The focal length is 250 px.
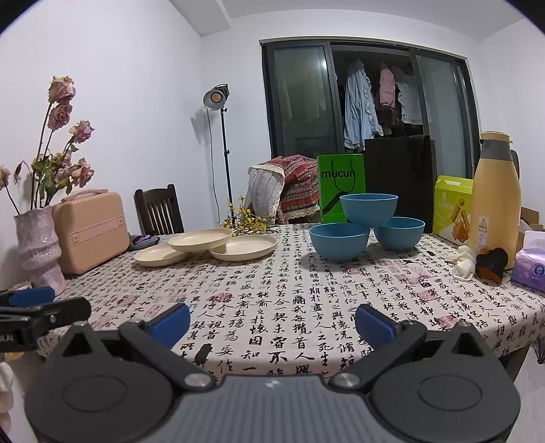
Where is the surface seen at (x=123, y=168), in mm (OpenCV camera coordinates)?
(-767, -399, 1092)

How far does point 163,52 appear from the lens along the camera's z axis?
1.333 meters

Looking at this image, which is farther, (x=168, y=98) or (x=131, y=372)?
(x=168, y=98)

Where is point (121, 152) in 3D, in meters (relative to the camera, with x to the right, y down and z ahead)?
(-0.781, -0.482, 1.074)

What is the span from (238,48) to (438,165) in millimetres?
2415

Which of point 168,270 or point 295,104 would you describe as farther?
point 295,104

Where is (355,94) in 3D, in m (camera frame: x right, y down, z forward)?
(0.991, -1.839, 2.560)

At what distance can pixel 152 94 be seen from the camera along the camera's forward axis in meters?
1.295

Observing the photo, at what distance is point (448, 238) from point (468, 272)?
0.946ft

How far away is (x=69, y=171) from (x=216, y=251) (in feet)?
1.664

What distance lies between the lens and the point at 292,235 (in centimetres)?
88.4

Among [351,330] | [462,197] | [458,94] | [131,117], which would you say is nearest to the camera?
[351,330]

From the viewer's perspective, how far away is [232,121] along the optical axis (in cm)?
214.3

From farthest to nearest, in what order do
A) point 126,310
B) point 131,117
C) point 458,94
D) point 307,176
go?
point 458,94 > point 307,176 > point 131,117 > point 126,310

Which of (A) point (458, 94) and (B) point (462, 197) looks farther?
(A) point (458, 94)

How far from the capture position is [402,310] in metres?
0.364

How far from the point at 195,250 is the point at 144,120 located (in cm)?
111.7

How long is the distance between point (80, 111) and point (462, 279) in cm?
144.1

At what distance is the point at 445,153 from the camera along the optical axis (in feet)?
7.107

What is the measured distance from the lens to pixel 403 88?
247.2 cm

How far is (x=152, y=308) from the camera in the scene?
1.474 ft

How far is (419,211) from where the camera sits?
773 mm

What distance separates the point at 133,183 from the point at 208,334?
1.150 metres
